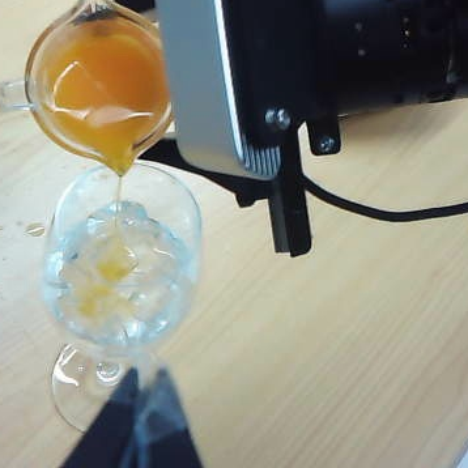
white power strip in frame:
false
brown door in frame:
false
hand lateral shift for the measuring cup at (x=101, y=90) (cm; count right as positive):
-3.3
